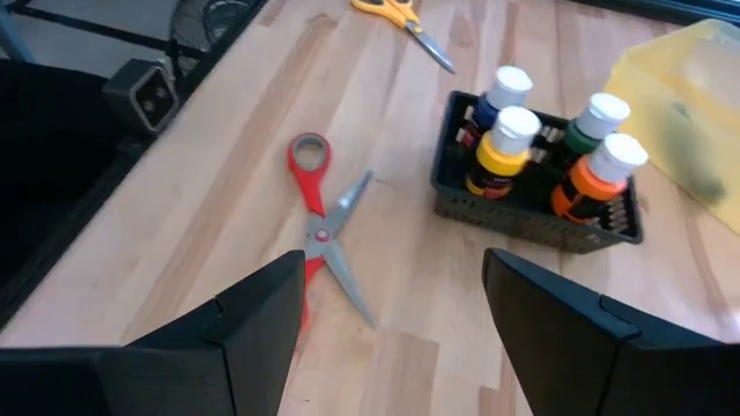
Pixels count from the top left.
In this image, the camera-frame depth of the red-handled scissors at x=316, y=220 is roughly 29.9cm.
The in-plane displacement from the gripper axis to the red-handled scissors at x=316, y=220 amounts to 5.1cm left and 5.9cm down.
